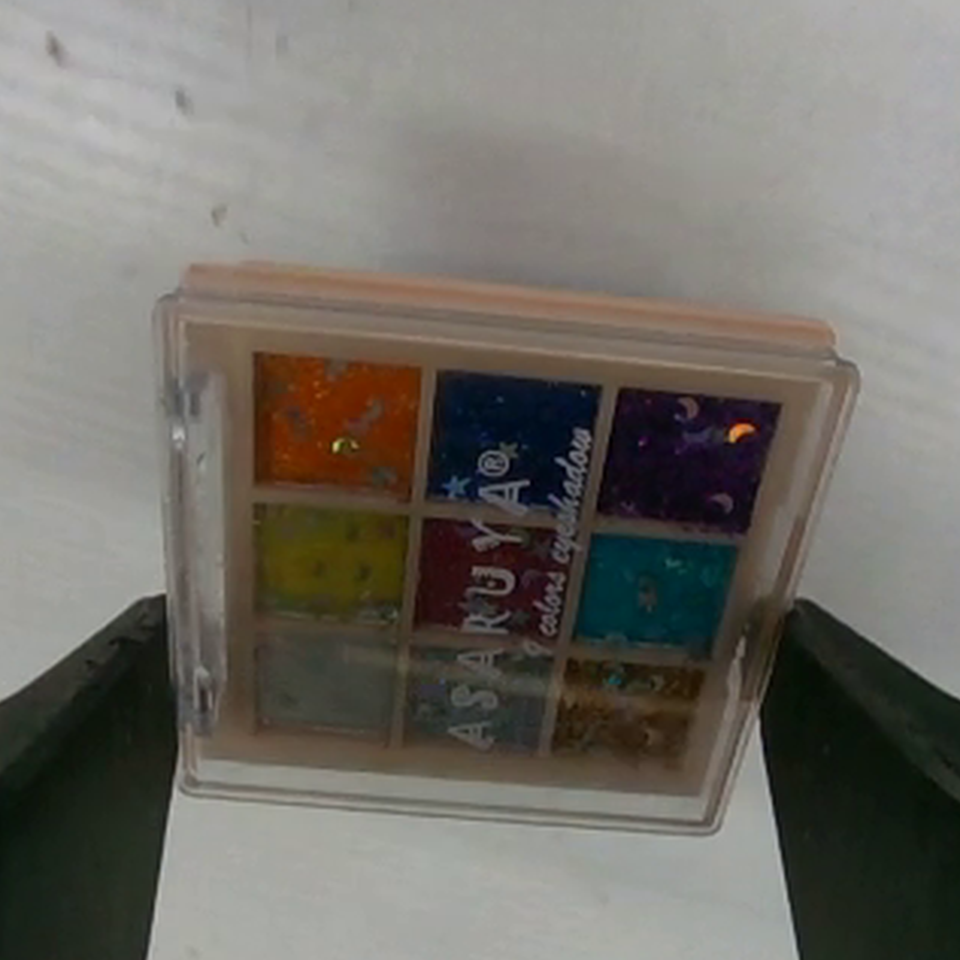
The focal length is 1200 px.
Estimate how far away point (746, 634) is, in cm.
14.7
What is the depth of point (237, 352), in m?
0.129
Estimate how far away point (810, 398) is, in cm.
13.2
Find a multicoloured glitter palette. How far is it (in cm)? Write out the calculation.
Pixel: (486, 525)
Edges: (167, 523), (791, 578)
Apparent span = √((791 - 167)² + (578 - 523)²) = 626 px
True span ≈ 7.5 cm
Distance from the camera = focal length × true span / apparent span = 1200 × 7.5 / 626 = 14.4 cm
